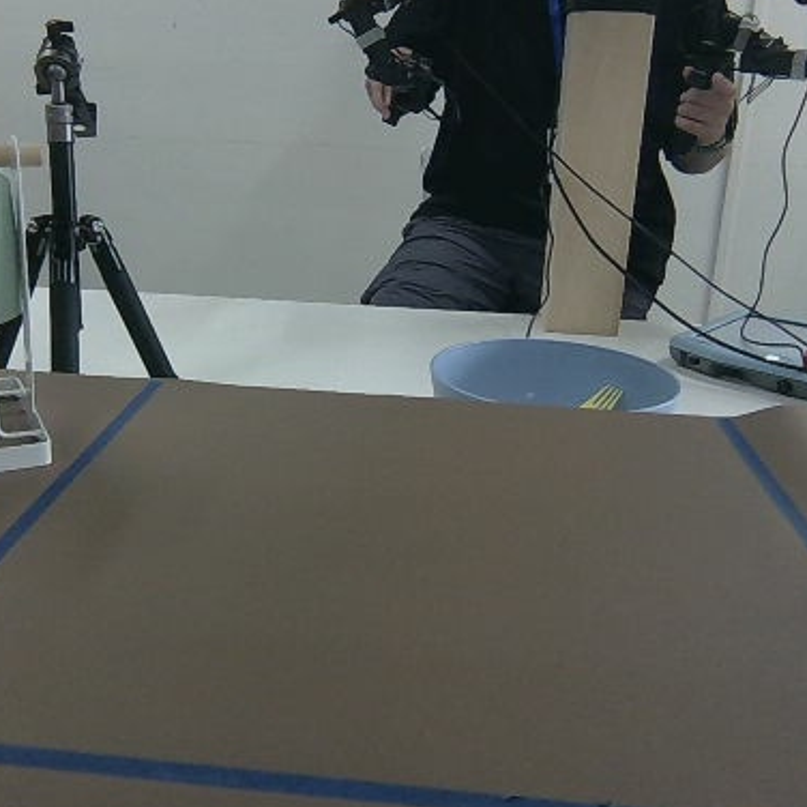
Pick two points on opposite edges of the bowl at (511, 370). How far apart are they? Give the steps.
True size ~ 19.4 cm
Edges: (432, 366), (676, 380)
Size in pixels = sqrt((676 - 432)**2 + (380 - 366)**2) = 244 px
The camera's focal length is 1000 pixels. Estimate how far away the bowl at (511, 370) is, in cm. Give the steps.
Depth = focal length * true size / size in pixels = 1000 * 19.4 / 244 = 79.5 cm
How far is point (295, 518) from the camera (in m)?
0.521
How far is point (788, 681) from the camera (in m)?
0.396
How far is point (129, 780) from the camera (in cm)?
33.0
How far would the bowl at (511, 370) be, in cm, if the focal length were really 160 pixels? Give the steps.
Depth = focal length * true size / size in pixels = 160 * 19.4 / 244 = 12.7 cm
